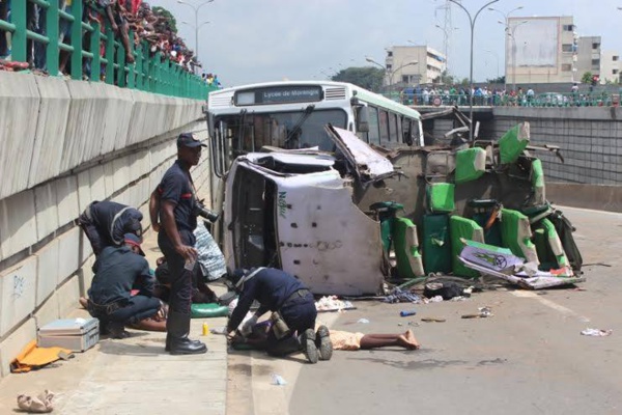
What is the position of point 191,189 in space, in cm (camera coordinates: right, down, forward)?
(-103, -16, 718)

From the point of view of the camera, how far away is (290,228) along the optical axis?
11.3 m

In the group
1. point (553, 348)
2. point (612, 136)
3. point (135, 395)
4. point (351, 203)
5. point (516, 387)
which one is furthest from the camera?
point (612, 136)

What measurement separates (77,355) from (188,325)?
0.96 m

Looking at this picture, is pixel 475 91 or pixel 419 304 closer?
pixel 419 304

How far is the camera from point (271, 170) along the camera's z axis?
11609 mm

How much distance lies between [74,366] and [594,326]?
235 inches

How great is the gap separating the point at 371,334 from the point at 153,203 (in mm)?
2988

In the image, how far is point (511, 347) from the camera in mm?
8742

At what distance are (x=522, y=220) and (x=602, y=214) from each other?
53.2 ft

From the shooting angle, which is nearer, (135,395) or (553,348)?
(135,395)

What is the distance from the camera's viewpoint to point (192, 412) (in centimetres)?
573

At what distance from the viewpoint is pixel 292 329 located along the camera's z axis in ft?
26.6

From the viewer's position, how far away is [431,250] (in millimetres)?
12398

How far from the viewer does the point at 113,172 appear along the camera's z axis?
1152 centimetres

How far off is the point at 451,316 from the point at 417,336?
121 cm

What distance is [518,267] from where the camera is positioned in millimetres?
11805

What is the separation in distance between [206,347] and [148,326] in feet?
3.36

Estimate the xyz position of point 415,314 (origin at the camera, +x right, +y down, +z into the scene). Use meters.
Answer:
(1.32, 1.36, 10.57)

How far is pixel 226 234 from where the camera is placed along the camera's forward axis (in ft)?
39.4

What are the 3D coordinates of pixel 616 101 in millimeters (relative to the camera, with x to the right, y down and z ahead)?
(16236, -5651, 44375)

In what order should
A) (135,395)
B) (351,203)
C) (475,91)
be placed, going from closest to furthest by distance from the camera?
(135,395), (351,203), (475,91)

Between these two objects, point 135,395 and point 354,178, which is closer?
point 135,395
